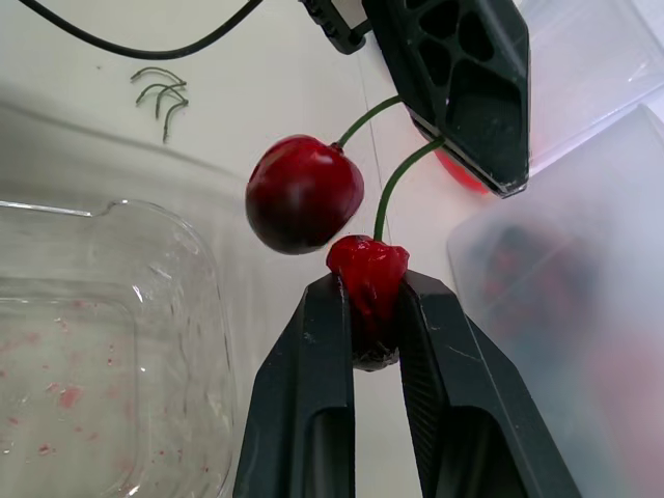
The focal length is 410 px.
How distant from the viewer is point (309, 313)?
7.3 cm

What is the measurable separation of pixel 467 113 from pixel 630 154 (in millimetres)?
339

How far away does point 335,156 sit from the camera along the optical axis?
10.5cm

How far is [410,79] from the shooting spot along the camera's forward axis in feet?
0.301

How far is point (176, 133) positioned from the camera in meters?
0.314

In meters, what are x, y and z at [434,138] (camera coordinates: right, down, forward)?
(0.024, -0.026, 0.095)

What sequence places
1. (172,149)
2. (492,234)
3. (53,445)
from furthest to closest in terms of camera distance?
(492,234) → (172,149) → (53,445)

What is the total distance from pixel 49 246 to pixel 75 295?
0.104 ft

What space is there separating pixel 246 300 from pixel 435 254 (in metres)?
0.257

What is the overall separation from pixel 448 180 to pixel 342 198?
19.31 inches

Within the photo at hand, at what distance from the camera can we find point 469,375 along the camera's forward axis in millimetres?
61

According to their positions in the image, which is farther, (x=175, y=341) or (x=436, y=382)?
(x=175, y=341)

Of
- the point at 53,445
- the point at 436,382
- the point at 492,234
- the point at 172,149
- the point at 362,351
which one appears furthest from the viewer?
the point at 492,234

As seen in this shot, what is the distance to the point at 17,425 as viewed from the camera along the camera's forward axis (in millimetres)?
187

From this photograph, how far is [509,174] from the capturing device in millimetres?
84

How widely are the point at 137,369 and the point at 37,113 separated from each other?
17.5cm

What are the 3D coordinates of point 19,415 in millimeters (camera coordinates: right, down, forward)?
(-148, 79, 190)

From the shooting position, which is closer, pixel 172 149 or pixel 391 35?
pixel 391 35

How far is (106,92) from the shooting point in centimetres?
29.1

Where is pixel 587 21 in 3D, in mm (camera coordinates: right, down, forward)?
(272, -242, 423)

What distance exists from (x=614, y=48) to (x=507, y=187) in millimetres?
472

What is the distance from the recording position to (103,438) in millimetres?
204

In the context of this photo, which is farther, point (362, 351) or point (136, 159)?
point (136, 159)
